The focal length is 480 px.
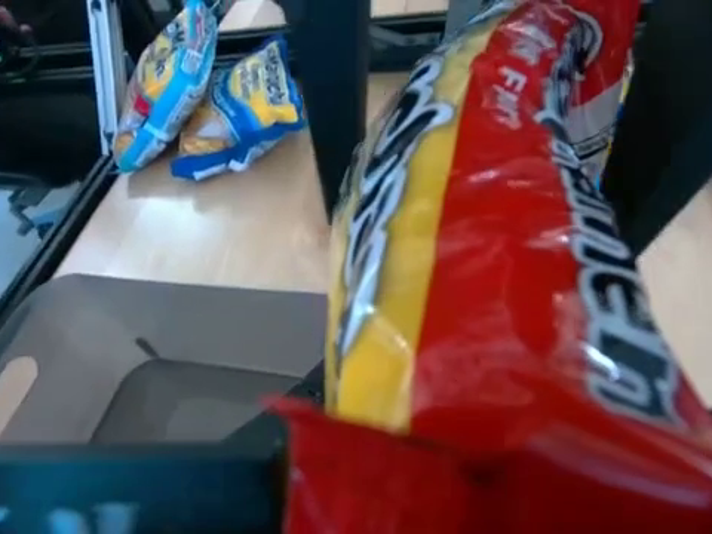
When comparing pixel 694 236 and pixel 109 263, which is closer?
pixel 694 236

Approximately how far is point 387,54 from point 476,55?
40.8 centimetres

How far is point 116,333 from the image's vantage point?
13.12 inches

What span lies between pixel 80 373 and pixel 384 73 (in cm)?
35.3

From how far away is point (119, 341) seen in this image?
328mm

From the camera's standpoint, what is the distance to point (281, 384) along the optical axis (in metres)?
0.284

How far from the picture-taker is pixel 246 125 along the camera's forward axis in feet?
1.264

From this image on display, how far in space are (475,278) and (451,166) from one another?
0.017m

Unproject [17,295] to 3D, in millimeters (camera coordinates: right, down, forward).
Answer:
(-254, 22, 375)

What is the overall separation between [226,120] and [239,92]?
3.1 cm

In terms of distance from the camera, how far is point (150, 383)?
303 mm

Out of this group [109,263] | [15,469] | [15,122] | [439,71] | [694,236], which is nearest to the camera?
[15,469]

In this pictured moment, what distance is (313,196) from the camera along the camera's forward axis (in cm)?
37.5

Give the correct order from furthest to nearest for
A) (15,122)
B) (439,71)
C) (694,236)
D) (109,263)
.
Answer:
(15,122) → (109,263) → (694,236) → (439,71)

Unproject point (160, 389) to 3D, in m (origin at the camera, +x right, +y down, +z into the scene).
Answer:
(-0.118, 0.074, 0.299)

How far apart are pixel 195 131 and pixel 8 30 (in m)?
0.370

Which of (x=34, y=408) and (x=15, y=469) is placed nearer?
(x=15, y=469)

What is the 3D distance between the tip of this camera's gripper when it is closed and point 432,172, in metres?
0.054

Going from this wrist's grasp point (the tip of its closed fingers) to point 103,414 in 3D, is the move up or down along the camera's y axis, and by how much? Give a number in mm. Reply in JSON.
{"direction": "down", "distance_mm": 70}

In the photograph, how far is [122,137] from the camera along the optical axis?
0.422 meters

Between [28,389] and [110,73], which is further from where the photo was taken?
[110,73]

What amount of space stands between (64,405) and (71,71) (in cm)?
41.9

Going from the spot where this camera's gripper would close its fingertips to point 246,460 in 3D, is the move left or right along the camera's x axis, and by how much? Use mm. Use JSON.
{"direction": "left", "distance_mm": 25}

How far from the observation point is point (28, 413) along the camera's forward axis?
308 millimetres

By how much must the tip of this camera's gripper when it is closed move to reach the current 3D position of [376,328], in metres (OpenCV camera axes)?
(-0.015, -0.011, -0.050)

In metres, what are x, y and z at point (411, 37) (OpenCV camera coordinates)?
(0.053, -0.216, 0.450)

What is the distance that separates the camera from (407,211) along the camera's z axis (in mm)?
64
